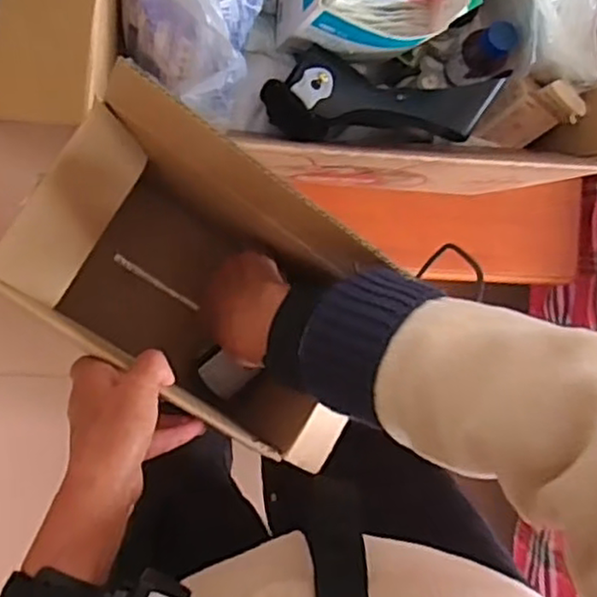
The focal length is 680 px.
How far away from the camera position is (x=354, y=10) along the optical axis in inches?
22.01

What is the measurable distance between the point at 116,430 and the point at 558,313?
29.28 inches

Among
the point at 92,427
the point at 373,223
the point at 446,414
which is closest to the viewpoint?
the point at 446,414

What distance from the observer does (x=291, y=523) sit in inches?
18.39

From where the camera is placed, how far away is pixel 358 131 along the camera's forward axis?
0.709m

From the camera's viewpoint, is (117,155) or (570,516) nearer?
(570,516)

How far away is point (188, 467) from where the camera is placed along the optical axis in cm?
64.8

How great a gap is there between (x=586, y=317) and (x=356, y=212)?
1.084 ft

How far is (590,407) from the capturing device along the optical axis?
0.287 meters

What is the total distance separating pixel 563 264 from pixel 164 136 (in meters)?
0.587

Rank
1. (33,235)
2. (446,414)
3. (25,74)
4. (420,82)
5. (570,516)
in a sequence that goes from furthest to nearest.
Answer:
(420,82)
(25,74)
(33,235)
(446,414)
(570,516)

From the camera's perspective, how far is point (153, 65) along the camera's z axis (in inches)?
23.19

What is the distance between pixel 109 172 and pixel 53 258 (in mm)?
68

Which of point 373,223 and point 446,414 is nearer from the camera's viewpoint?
point 446,414

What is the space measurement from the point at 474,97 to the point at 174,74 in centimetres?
26.8

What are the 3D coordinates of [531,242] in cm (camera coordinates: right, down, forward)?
(28.1, -6.8, 83.4)

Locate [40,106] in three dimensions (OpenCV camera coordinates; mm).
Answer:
(-223, -166, 575)

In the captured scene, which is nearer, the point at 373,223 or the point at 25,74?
the point at 25,74

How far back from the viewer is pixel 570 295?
940 millimetres

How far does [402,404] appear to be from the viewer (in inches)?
13.95

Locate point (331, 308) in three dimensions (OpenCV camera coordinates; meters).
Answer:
(0.018, 0.005, 0.381)

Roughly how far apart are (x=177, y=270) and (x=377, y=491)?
25.7 cm

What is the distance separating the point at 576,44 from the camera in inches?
23.79
